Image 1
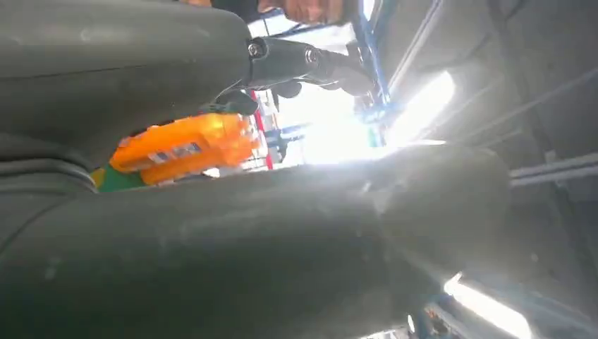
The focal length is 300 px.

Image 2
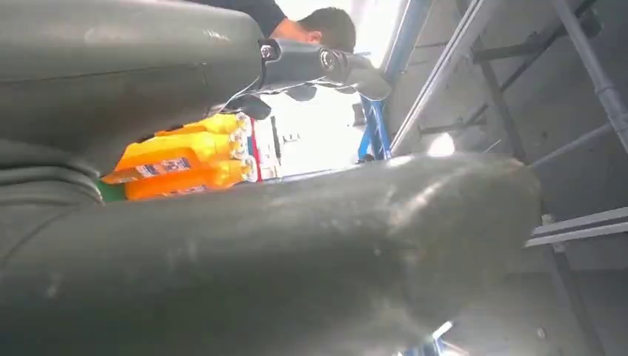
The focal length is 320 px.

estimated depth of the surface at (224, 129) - 54cm.
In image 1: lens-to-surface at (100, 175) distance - 49cm.
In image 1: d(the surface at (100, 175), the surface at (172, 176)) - 12cm.
